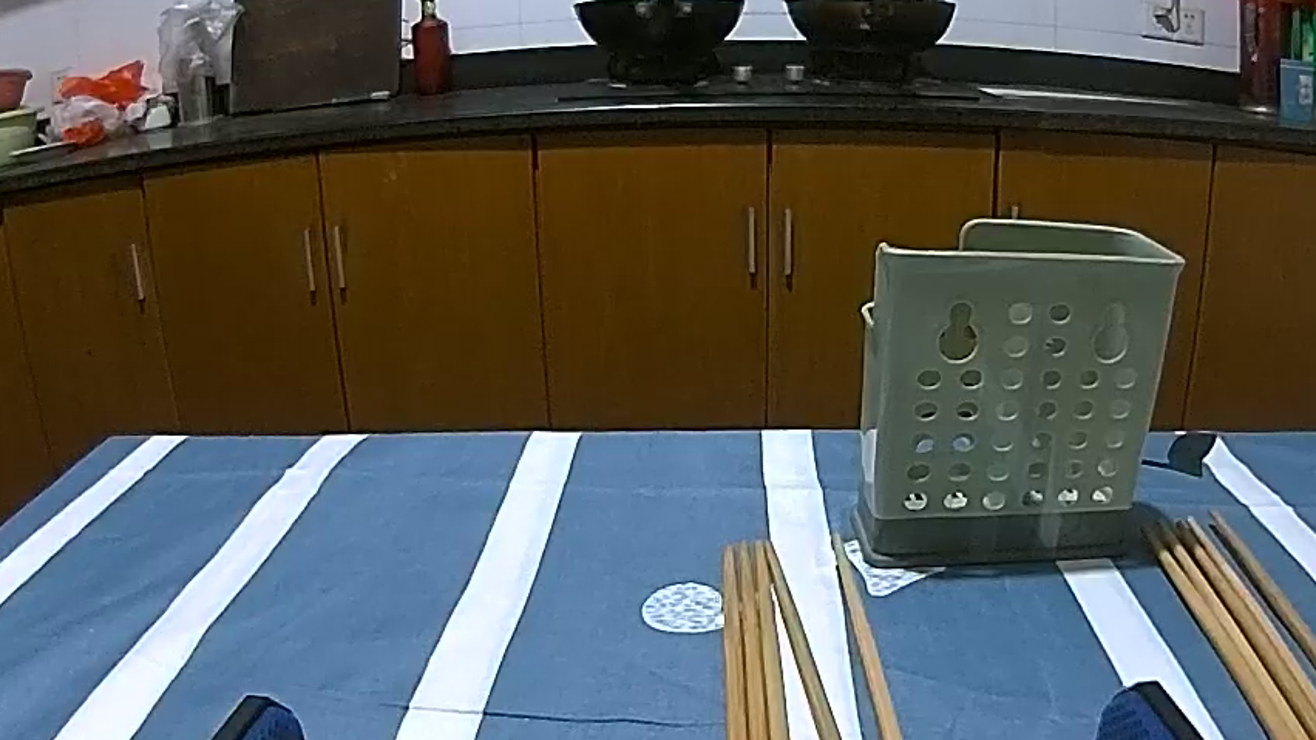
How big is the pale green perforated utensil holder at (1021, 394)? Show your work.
Actual span ≈ 15.8 cm
Edges: (1012, 561), (1027, 221)
Span in the image = √((1027 - 1012)² + (561 - 221)²) = 340 px
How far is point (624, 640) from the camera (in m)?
0.371
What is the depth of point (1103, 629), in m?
0.367
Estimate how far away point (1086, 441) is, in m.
0.401
